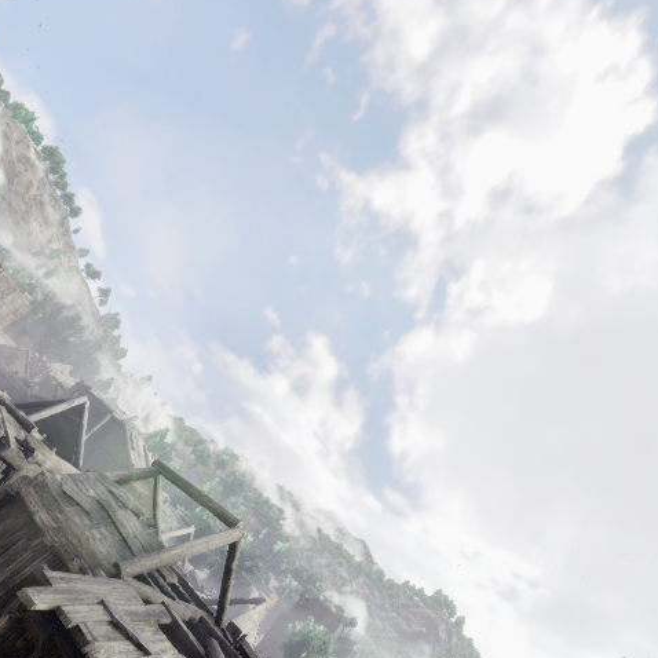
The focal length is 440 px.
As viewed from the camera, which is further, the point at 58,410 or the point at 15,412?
the point at 58,410

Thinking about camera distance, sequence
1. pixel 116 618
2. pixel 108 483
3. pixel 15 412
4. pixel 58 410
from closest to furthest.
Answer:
1. pixel 116 618
2. pixel 108 483
3. pixel 15 412
4. pixel 58 410

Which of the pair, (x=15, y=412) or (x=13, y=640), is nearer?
(x=13, y=640)

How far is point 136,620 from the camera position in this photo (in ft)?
29.7

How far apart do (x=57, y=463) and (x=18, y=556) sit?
12.2m

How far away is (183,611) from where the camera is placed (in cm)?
1355

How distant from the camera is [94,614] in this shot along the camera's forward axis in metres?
8.14

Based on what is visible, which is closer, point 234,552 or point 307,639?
point 234,552

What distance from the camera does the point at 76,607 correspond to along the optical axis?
7.97 m

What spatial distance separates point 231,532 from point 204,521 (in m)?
33.9

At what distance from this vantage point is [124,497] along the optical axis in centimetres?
1394

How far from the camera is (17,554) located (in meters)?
11.0

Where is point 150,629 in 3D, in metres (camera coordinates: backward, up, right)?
(-9.28, -6.88, -4.09)

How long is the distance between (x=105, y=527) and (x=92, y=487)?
208 centimetres

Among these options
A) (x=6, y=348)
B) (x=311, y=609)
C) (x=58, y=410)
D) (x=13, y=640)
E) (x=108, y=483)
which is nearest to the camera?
(x=13, y=640)

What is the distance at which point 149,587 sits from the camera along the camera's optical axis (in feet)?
38.9

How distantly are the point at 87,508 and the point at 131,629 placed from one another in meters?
5.15

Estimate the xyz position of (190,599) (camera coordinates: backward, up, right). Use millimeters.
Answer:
(-16143, -10640, -5476)

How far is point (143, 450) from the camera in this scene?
150 ft

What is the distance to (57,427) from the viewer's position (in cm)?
2532

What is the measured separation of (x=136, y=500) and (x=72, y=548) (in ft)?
20.2

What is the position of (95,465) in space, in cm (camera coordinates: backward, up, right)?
(-3985, -1337, -2267)

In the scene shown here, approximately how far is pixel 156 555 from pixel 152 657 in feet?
12.6
